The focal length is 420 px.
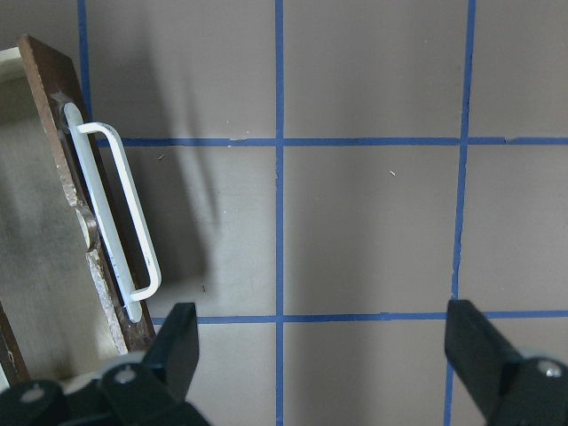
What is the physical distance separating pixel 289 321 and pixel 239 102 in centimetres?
29.5

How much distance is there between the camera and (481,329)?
122 mm

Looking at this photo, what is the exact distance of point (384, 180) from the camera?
539 millimetres

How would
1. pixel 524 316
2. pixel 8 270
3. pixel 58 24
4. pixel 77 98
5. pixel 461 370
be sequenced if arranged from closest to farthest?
pixel 461 370
pixel 77 98
pixel 8 270
pixel 58 24
pixel 524 316

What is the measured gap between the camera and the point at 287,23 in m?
0.505

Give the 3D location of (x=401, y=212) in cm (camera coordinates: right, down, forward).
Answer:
(14.5, 0.2, 54.7)

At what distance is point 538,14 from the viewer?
51.6cm

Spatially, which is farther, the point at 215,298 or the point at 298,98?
the point at 215,298

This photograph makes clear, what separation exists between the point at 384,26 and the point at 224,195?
289 mm

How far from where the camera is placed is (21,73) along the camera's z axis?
38.7cm

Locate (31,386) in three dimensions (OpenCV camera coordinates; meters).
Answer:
(-0.062, 0.042, 0.099)

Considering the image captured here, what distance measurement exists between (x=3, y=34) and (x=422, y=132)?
0.525 m

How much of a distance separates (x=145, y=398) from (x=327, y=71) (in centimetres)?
48.1

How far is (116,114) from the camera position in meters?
0.513

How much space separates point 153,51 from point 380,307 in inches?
17.28

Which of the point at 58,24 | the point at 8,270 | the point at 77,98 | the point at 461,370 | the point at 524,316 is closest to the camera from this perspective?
the point at 461,370

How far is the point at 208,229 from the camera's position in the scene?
0.539 m

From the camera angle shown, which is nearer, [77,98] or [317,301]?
[77,98]

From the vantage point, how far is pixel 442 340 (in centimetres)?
57.6

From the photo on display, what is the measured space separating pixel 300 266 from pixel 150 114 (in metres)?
0.272

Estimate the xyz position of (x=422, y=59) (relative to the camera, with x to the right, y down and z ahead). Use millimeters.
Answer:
(164, -189, 518)

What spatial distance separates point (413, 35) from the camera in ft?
1.684
